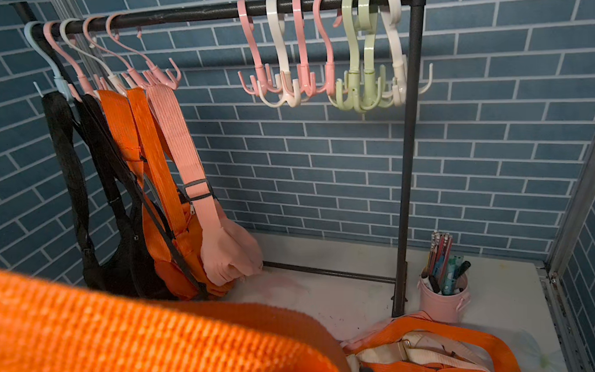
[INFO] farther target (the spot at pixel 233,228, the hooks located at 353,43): the spot at pixel 233,228
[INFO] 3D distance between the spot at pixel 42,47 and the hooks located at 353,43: 20.3 in
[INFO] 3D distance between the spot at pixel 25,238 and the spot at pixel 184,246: 17.9 in
